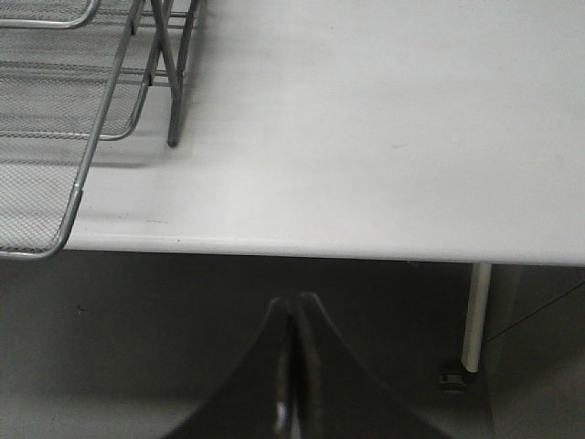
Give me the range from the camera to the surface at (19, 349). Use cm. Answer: 112.2 cm
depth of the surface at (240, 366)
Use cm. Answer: 8.1 cm
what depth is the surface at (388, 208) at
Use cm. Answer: 44.7 cm
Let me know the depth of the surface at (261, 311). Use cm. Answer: 116.4 cm
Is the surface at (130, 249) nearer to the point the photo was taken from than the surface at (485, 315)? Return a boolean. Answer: True
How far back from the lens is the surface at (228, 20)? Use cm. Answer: 57.8 cm
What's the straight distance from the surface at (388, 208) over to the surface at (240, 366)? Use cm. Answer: 38.3 cm
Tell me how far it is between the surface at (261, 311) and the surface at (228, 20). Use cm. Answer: 77.4 cm
